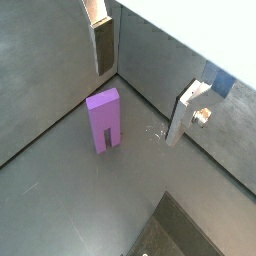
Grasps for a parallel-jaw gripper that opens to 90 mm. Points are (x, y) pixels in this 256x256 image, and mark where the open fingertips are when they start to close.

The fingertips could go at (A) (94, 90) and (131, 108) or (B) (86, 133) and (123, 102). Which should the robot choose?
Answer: B

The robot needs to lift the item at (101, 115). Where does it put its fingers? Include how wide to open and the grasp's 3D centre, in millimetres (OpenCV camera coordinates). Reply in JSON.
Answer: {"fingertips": [[83, 126], [125, 106]], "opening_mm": 80, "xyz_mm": [-35, -17, 277]}

